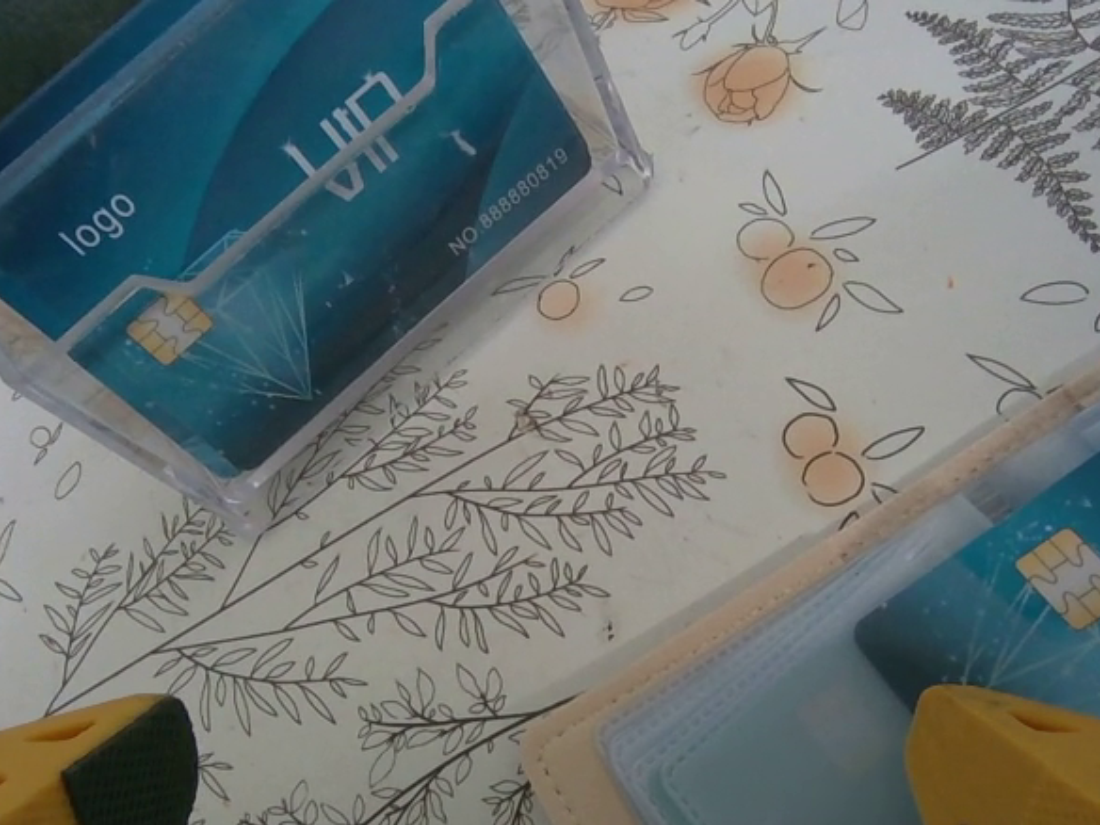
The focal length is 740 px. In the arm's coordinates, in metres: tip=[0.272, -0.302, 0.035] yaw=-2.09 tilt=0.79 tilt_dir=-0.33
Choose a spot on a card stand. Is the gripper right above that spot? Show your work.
Card stand: at (277, 245)
Spot straight below the gripper: (581, 723)
Error right in the image ≈ -0.043 m
Error up in the image ≈ 0.076 m
Image right, in the arm's axes = (cos(yaw), sin(yaw)) = (cos(-2.09), sin(-2.09)) = (-0.496, -0.868)
Image up, in the arm's axes = (-sin(yaw), cos(yaw)) = (0.868, -0.496)
Move = error right * image right + error up * image up = -0.043 * (-0.496, -0.868) + 0.076 * (0.868, -0.496) = (0.087, 0.000) m
Goal = tip + move = (0.272, -0.302) + (0.087, 0.000) = (0.359, -0.302) m
Length of the move = sqrt(0.087^2 + 0.000^2) = 0.087 m
Lined up (within 0.02 m)? 0.087 >= 0.02, so no
